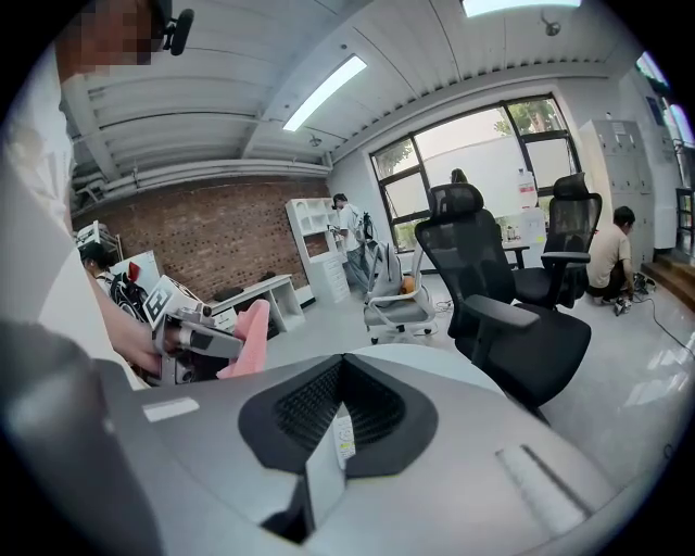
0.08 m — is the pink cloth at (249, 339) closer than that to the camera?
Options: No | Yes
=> No
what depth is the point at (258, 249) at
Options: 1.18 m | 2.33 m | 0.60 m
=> 2.33 m
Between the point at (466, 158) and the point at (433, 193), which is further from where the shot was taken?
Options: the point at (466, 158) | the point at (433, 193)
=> the point at (466, 158)
